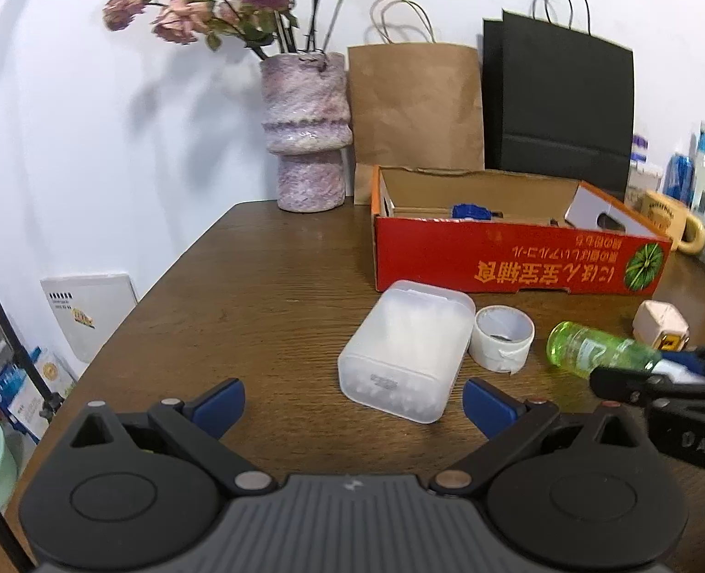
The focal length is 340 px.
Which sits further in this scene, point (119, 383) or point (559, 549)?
point (119, 383)

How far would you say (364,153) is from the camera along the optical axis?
1.684 feet

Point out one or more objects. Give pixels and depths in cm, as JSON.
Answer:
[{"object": "translucent white plastic box", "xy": [404, 350], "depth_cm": 17.9}]

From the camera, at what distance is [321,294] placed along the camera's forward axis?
1.008 ft

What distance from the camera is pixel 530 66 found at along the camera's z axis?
14.59 inches

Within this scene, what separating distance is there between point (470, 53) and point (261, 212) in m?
0.423

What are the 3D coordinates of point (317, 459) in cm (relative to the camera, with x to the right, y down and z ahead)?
(-1.9, 9.1, 16.4)

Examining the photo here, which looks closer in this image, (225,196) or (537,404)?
(537,404)

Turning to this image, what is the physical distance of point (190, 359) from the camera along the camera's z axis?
0.770ft

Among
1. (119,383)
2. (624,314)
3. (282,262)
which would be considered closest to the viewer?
(119,383)

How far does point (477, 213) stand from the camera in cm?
43.1

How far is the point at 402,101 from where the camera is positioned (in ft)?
1.511

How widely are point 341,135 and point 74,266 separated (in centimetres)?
80.4

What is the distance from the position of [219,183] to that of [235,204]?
0.053 meters

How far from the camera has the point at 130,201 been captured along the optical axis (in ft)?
2.034

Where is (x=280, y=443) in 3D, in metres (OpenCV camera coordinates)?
(-0.040, 0.087, 0.173)

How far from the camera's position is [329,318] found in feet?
0.900

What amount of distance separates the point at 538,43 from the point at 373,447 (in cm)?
54.5
